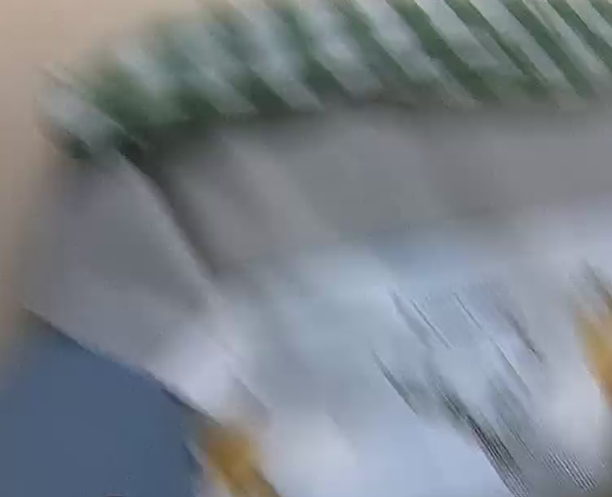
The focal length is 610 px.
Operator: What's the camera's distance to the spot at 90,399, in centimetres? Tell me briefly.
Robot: Measured from the camera, the spot at 90,399 is 38.7 centimetres away.
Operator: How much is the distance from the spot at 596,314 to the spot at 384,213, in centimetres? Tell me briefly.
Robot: The spot at 596,314 and the spot at 384,213 sit about 24.1 centimetres from each other.
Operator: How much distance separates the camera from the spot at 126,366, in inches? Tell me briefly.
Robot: In this image, the depth of the spot at 126,366 is roughly 17.7 inches.
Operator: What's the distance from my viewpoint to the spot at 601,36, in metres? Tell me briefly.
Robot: Seen from the camera, the spot at 601,36 lies at a depth of 0.602 metres.
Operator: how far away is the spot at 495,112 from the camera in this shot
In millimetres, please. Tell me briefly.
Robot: The camera sees the spot at 495,112 at a depth of 589 millimetres.
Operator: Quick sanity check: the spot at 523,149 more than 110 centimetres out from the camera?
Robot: No
